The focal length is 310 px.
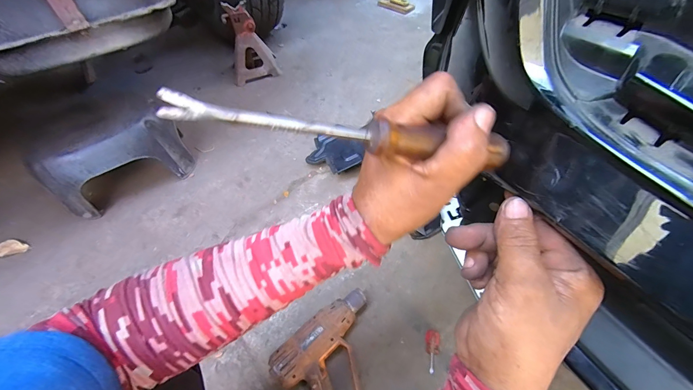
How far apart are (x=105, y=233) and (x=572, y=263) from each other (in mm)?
1160

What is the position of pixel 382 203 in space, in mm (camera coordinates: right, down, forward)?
(24, 6, 207)

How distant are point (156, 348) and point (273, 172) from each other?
2.659ft

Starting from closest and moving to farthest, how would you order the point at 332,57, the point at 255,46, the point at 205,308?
1. the point at 205,308
2. the point at 255,46
3. the point at 332,57

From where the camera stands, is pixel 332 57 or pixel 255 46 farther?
pixel 332 57

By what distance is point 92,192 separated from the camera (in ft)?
3.28

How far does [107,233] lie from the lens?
94.5 cm

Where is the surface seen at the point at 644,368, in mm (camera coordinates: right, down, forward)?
(213, 124, 212)

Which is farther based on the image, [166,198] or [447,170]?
[166,198]

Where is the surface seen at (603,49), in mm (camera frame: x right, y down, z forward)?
(148, -84, 174)

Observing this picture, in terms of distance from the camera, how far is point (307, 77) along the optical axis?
52.04 inches

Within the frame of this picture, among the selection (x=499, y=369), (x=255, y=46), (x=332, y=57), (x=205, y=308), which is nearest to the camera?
(x=499, y=369)

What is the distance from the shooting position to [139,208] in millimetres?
951

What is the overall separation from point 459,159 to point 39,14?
85.5 cm

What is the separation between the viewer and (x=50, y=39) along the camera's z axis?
2.018 feet

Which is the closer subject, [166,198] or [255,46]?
[166,198]

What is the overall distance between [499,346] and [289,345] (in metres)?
0.51

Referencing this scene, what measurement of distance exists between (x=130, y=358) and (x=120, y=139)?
83.2 cm

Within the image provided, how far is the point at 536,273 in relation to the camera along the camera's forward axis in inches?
6.90

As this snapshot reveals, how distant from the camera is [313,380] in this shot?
57.1cm

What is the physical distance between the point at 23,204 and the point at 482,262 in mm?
1493

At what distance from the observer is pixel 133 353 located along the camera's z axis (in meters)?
0.20

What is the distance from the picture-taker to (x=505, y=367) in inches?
6.72
